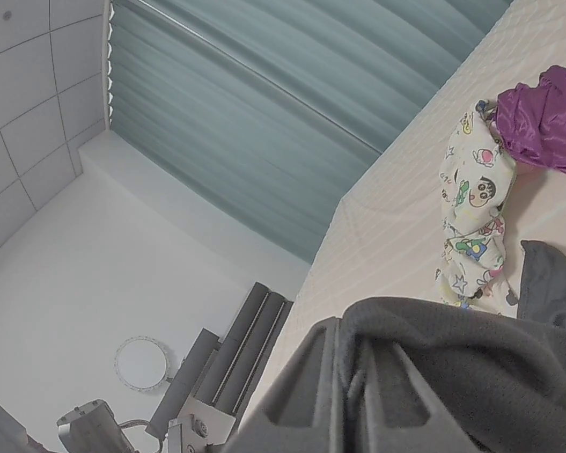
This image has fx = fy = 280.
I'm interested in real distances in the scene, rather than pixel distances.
| range the spot at pixel x=539, y=280 to the spot at pixel x=219, y=163 | 256 cm |
| farther of the spot at pixel x=422, y=159 and the spot at pixel x=539, y=280 | the spot at pixel x=422, y=159 |
| less depth (the spot at pixel x=219, y=163 vs the spot at pixel x=533, y=250) | the spot at pixel x=533, y=250 |
| range to the spot at pixel x=161, y=193 | 289 cm |
| the spot at pixel x=119, y=61 z-depth | 219 cm |
| camera range to the spot at pixel x=244, y=265 | 289 cm |
| est. distance the spot at pixel x=533, y=250 to the spot at pixel x=422, y=159 | 64 cm |
